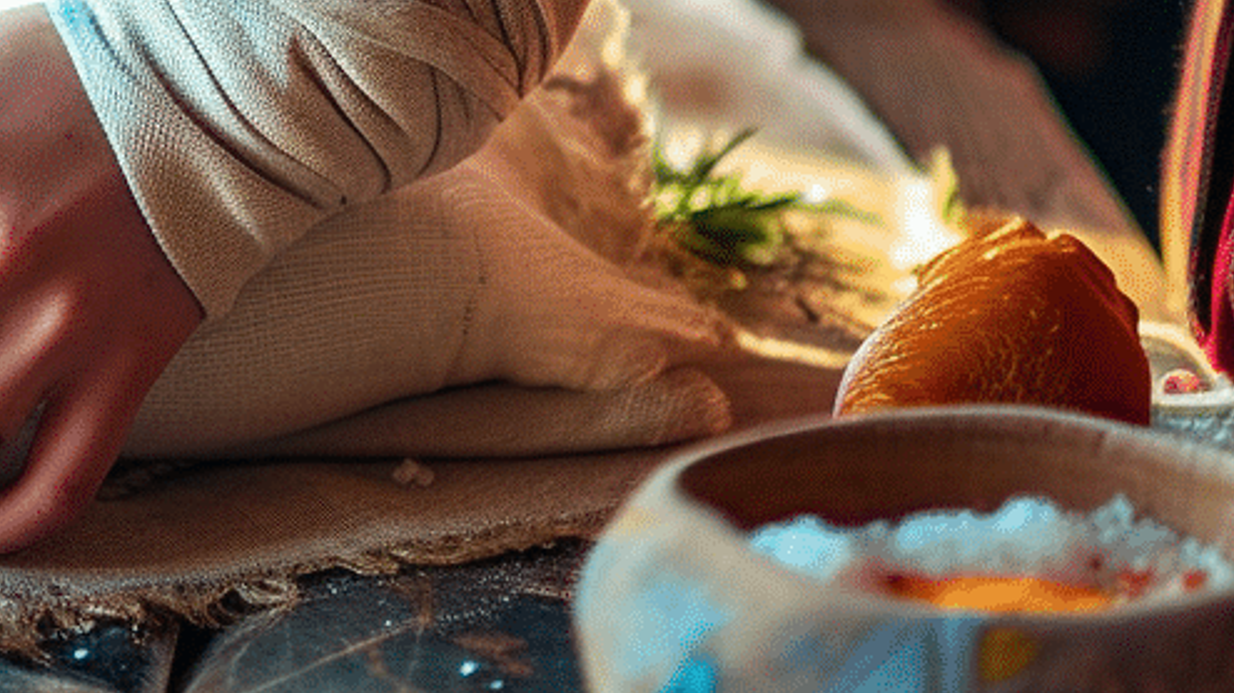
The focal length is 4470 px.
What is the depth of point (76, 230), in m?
0.938
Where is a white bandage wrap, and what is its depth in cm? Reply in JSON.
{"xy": [335, 13], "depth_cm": 93.6}
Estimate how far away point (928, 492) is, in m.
0.875
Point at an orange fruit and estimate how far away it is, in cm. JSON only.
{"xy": [1008, 332], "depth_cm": 96.5}
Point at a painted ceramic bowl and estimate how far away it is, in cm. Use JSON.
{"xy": [993, 691], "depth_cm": 79.4}
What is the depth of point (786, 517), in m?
0.866
